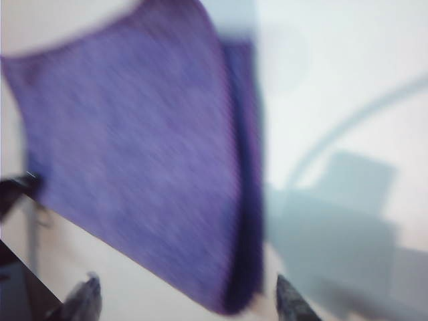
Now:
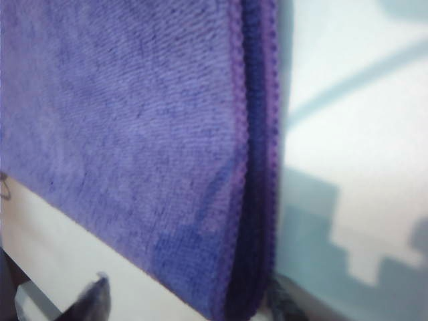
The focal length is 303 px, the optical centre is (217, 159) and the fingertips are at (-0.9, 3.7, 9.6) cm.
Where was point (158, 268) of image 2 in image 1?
[176, 276]
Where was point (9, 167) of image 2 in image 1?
[57, 205]
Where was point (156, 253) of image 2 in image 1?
[175, 265]
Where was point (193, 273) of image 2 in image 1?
[203, 277]
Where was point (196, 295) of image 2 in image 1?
[204, 293]
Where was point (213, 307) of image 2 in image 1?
[216, 301]
